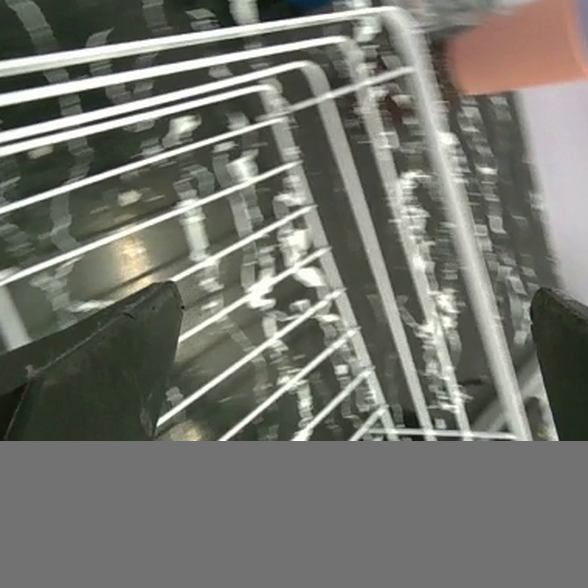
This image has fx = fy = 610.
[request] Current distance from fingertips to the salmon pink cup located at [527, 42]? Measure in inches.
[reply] Roughly 17 inches.
